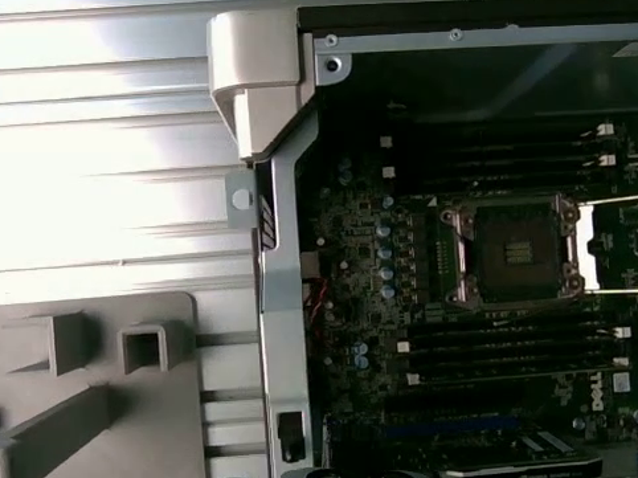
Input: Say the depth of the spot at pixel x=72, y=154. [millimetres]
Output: 374 mm
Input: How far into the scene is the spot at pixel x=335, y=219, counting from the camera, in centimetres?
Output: 36 cm
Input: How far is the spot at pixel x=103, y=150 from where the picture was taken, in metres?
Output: 0.37 m
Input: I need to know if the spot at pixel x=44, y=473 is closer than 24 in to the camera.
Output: yes
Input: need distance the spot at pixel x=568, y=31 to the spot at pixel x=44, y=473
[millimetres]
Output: 317 mm
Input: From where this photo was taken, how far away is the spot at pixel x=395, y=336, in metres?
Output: 0.35 m
